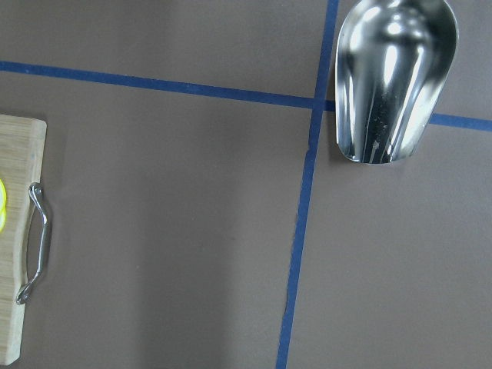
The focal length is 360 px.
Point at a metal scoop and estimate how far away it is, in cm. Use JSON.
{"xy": [397, 46], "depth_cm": 30.1}
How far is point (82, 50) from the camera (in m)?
0.346
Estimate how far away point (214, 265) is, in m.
0.344
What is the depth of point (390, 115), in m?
0.311
